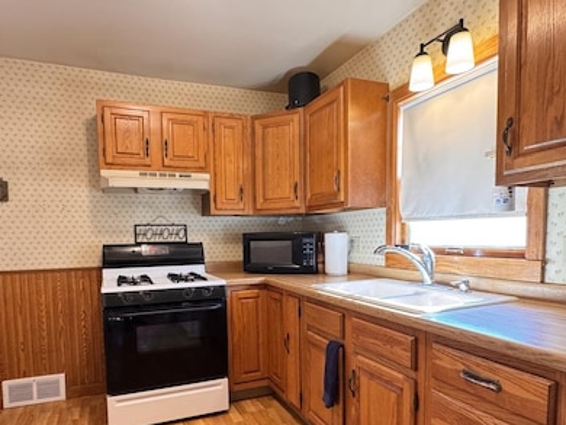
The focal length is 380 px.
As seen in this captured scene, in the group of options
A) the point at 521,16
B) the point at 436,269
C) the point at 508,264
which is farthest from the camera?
the point at 436,269

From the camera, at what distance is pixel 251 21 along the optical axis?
2.43 metres

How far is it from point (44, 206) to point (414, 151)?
258 centimetres

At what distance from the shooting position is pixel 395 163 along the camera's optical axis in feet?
8.38

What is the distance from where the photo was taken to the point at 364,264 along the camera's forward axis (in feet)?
9.03

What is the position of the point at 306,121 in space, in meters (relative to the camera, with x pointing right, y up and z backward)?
(0.16, 0.64, -2.96)

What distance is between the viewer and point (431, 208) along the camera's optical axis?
7.41ft

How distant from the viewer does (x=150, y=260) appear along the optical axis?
9.47 feet

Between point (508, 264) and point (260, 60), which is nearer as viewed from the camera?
point (508, 264)

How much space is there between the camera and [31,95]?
2.77 meters

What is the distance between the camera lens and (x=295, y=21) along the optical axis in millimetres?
2465

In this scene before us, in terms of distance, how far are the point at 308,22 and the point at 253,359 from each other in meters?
2.20

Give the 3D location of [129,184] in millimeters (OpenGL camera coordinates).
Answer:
(-1042, 172, -2568)

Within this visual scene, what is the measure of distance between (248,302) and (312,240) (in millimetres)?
652

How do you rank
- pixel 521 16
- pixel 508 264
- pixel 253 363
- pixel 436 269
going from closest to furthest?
pixel 521 16, pixel 508 264, pixel 436 269, pixel 253 363

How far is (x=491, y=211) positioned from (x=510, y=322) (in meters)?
0.81

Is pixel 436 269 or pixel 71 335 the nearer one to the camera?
pixel 436 269

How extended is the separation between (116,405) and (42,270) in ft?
3.95

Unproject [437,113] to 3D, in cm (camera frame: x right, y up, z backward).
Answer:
(83, 51, -226)

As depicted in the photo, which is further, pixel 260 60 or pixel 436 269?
pixel 260 60

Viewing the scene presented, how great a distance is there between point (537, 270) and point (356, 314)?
0.77 metres

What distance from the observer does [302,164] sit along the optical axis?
2.95m

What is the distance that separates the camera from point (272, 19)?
7.96 ft
